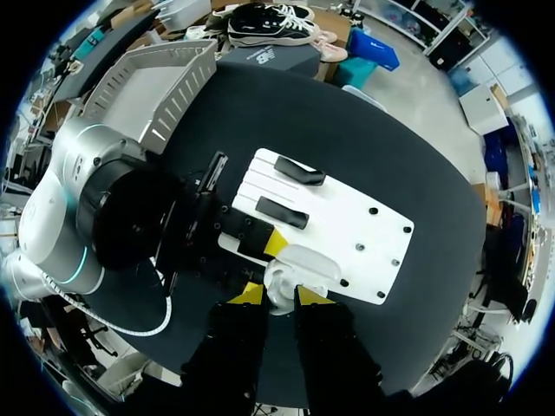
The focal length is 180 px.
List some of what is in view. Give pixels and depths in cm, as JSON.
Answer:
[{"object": "case", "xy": [303, 263], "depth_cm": 11.9}]

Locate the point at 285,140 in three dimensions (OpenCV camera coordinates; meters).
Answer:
(0.007, -0.121, 0.271)

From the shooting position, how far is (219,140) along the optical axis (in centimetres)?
26.8

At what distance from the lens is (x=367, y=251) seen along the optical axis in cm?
26.4

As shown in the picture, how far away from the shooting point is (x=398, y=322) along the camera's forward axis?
273 millimetres

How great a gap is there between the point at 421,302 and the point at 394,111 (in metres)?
1.417

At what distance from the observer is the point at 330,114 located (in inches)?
10.81

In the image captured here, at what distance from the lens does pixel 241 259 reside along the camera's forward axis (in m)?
0.263

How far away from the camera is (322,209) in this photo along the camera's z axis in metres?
0.263

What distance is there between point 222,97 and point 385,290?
17.86 inches

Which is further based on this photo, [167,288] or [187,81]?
[187,81]

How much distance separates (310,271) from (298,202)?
0.153m

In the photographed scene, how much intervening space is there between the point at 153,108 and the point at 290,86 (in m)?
0.239

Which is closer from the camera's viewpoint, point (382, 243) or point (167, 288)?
point (167, 288)

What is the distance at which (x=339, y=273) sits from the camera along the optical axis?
0.120 metres

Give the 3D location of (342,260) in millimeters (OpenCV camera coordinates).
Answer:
(94, 65, 262)

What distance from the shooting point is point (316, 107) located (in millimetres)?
274

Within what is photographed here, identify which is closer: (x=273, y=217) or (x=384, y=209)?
(x=273, y=217)
